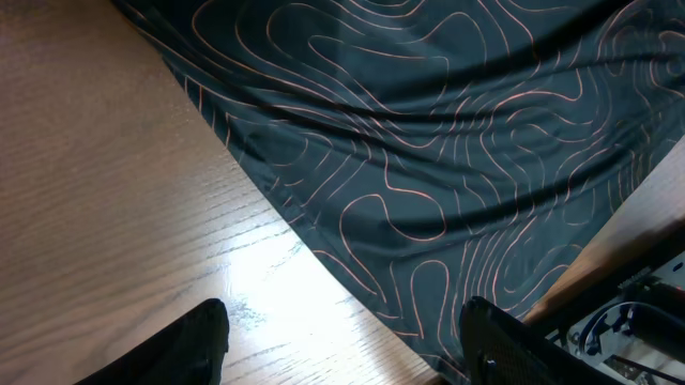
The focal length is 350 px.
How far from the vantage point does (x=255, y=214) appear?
241 mm

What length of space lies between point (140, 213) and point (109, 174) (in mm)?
29

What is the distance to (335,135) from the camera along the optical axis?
0.25m

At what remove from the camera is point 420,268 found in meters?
0.29

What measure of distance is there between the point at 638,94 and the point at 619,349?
0.878 ft

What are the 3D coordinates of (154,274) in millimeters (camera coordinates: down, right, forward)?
(54, -126, 228)

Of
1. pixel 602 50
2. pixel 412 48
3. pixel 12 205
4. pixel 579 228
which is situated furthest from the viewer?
pixel 579 228

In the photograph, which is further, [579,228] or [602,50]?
[579,228]

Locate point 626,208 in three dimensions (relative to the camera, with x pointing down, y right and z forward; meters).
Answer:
(0.016, 0.297, 0.363)

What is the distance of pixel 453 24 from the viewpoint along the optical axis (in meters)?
0.26

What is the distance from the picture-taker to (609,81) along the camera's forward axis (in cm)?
31.8

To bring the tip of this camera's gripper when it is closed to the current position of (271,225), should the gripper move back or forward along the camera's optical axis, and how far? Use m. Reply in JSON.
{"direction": "forward", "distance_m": 0.151}

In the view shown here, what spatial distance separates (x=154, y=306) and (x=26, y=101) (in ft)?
0.47

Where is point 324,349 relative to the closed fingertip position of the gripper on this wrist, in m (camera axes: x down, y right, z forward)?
(0.093, -0.016, 0.187)

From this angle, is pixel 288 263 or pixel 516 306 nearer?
pixel 288 263

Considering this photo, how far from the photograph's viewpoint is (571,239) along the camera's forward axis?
0.34 m

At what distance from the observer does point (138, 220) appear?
8.61 inches

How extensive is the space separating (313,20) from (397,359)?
28.2cm

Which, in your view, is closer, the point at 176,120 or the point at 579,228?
the point at 176,120

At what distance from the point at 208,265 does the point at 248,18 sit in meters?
0.16

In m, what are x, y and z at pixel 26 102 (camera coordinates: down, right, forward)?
(-0.050, -0.175, 0.189)

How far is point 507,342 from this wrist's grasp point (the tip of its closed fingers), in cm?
4.2

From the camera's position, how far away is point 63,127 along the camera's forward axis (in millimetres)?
196

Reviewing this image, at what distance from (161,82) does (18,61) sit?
68mm

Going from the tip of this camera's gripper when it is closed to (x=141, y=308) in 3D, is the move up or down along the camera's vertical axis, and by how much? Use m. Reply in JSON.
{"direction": "down", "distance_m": 0.043}

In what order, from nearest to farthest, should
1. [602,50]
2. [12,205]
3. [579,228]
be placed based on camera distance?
1. [12,205]
2. [602,50]
3. [579,228]

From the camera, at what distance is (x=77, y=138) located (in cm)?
19.9
